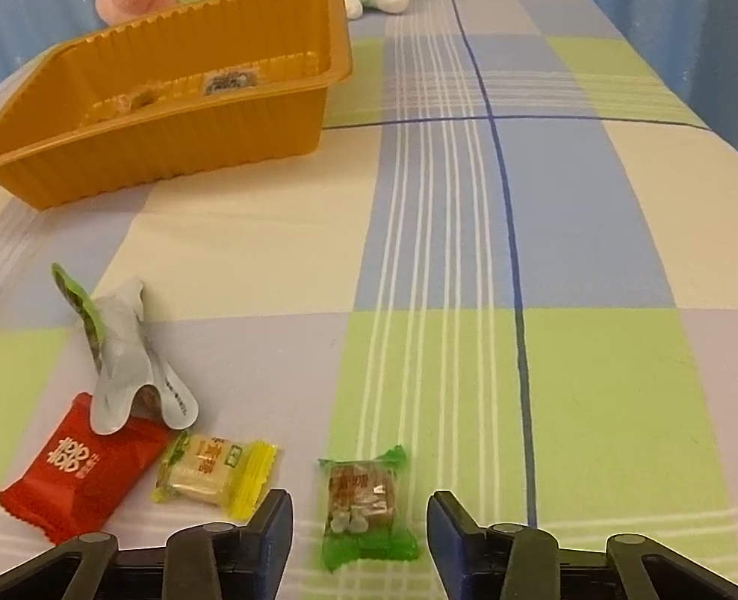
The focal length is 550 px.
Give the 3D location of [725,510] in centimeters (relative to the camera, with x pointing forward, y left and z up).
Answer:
(16.1, -12.9, -7.1)

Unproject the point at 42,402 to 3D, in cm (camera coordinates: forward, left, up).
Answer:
(23.2, 15.6, -4.5)

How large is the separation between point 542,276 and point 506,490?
110 mm

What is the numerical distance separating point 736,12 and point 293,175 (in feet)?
2.515

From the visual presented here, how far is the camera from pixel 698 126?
343mm

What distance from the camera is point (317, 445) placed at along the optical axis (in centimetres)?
20.3

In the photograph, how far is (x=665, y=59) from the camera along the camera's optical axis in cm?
77.3

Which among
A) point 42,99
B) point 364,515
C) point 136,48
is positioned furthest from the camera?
point 136,48

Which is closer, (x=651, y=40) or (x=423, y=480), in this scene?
(x=423, y=480)

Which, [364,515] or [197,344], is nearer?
[364,515]

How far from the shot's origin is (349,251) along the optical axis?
27.8 cm

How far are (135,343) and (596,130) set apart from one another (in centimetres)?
30.6

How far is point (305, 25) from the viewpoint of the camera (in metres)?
0.436

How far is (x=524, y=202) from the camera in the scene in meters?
0.291

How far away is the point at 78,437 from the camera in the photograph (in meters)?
0.186

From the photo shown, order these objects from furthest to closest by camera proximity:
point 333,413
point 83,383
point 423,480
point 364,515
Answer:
point 83,383 > point 333,413 > point 423,480 > point 364,515

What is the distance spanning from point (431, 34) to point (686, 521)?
1.524 feet

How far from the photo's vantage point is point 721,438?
18.1cm

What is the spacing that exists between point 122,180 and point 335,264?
6.97 inches

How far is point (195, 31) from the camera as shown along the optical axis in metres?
0.435

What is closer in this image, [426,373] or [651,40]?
[426,373]

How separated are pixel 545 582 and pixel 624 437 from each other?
136 mm

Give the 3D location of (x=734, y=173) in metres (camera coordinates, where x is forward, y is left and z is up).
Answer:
(0.301, -0.235, 0.089)
